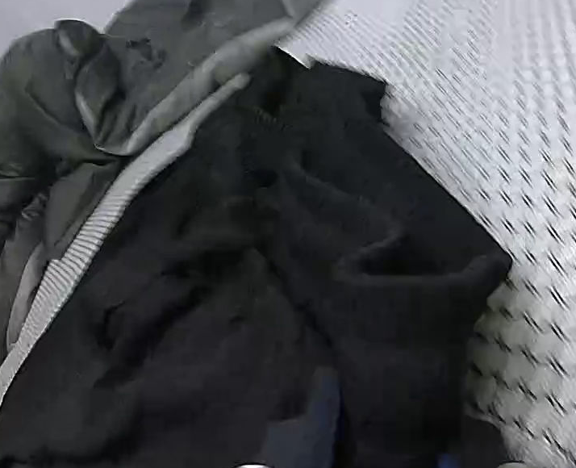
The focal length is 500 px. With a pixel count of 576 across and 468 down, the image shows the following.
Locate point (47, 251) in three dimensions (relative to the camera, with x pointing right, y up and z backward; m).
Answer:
(-0.427, -0.025, -0.801)

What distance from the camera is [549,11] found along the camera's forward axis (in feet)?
0.705

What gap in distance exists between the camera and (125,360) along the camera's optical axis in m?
0.252

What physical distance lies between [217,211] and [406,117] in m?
0.111

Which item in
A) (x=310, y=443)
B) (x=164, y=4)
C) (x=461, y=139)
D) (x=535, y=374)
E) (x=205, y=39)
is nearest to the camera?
(x=310, y=443)

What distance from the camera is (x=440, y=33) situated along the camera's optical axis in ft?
0.935

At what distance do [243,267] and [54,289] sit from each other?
1.859 feet

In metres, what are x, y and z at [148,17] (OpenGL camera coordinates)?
(-0.304, 0.444, -0.932)

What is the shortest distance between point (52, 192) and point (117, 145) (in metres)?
0.190

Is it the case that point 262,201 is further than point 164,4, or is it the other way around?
point 164,4

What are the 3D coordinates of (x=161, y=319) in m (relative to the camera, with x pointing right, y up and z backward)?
(-0.065, -0.042, -0.246)

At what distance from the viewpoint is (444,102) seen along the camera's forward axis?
233 millimetres

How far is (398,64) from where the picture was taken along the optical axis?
296mm

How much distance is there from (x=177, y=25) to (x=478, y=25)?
712 mm

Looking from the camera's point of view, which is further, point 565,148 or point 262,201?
point 262,201

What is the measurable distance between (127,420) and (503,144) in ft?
0.682

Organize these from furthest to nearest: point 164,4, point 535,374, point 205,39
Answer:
point 164,4 > point 205,39 > point 535,374

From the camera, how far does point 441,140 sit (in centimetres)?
21.5

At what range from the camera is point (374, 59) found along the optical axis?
32.9cm

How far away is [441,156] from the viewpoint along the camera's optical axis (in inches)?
8.16

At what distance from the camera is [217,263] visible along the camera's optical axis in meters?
0.244

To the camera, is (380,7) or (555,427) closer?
(555,427)

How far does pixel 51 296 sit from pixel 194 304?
21.13 inches
